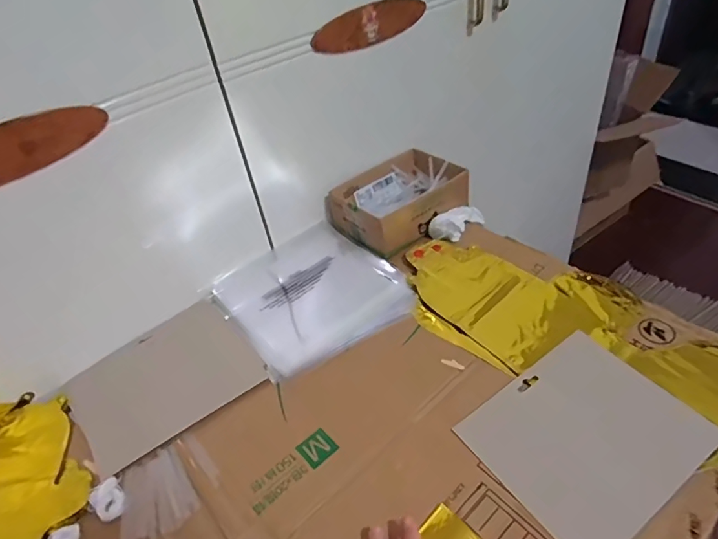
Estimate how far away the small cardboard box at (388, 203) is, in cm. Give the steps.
Endpoints: (342, 233), (461, 166)
True size ≈ 21.5 cm
Size in the image = sqrt((461 - 342)^2 + (233 - 166)^2) = 137 px
Focal length ≈ 480 px
Depth = focal length * true size / size in the image = 480 * 21.5 / 137 = 75.3 cm
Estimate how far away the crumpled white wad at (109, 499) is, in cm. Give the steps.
Endpoints: (99, 483), (116, 518)
True size ≈ 3.7 cm
Size in the image = sqrt((116 - 99)^2 + (518 - 483)^2) = 39 px
Depth = focal length * true size / size in the image = 480 * 3.7 / 39 = 45.5 cm
